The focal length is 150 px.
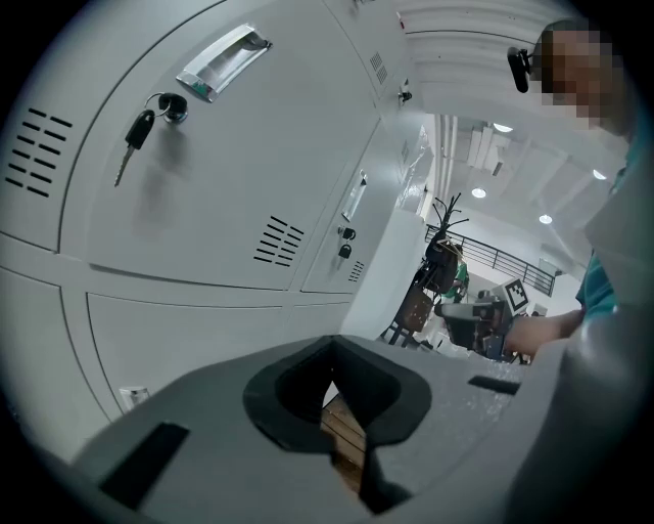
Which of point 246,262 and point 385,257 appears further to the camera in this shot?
point 385,257

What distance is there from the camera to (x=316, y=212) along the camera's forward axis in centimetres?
23.7

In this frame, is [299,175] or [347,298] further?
[347,298]

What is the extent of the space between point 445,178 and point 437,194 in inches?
34.82

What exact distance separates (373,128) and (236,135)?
288 mm

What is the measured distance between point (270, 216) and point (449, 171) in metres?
5.93

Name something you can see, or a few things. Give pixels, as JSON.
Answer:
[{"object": "hanging key", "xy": [134, 134]}]

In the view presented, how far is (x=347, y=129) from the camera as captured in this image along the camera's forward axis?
215 mm

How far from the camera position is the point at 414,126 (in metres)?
0.43

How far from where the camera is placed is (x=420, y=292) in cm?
107.4

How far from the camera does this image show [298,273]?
0.851ft

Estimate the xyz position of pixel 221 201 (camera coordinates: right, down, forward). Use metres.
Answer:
(-0.106, -0.058, 0.129)

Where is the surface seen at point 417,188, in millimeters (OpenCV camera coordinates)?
(528, -421, 793)

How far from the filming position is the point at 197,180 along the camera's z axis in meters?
0.10

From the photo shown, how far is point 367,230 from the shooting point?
408 millimetres

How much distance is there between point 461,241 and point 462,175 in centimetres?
249.2

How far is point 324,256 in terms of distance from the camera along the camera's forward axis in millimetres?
297

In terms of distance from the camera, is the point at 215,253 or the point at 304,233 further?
the point at 304,233
